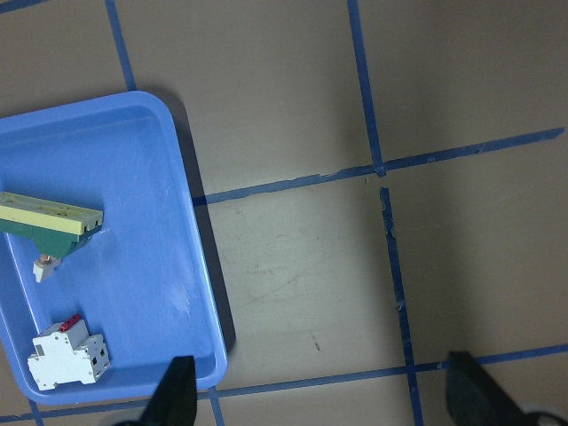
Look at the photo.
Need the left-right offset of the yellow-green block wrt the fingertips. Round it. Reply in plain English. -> 0.25 m left.
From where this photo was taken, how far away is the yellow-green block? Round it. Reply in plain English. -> I'd say 0.42 m.
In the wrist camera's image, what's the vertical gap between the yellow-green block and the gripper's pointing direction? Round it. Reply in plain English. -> Roughly 0.03 m up.
